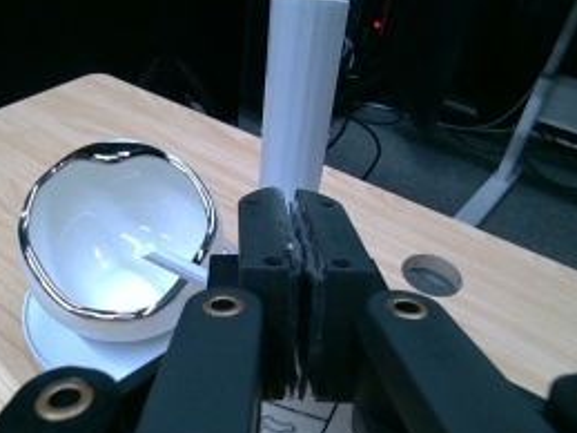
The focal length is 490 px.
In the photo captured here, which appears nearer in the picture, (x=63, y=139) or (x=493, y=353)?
(x=493, y=353)

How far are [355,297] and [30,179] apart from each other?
0.493 metres

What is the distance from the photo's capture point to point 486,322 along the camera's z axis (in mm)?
386

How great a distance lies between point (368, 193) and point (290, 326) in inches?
16.99

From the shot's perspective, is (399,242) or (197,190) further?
(399,242)

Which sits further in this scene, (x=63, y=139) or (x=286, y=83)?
(x=63, y=139)

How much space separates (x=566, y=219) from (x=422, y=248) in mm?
1333

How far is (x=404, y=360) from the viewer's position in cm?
6.3

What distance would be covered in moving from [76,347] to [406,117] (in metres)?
1.855

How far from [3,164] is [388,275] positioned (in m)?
0.416

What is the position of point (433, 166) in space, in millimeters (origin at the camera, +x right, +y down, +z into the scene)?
(502, -176, 1743)

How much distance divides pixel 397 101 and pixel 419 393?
2.039 m

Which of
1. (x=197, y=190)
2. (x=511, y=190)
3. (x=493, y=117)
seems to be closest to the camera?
(x=197, y=190)

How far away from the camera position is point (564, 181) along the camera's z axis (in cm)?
171.9

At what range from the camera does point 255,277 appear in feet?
0.265

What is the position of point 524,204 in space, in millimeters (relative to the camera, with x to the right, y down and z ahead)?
(746, -39, 1604)

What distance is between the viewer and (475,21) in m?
1.830

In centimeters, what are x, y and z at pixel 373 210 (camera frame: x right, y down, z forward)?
(8.1, -0.6, 48.2)

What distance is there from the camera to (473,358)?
6.4cm

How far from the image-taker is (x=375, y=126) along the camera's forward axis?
6.350ft

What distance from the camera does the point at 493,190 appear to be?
1.598 m

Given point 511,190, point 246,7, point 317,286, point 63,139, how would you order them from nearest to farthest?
point 317,286 → point 63,139 → point 246,7 → point 511,190

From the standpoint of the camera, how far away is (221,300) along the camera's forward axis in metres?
0.075
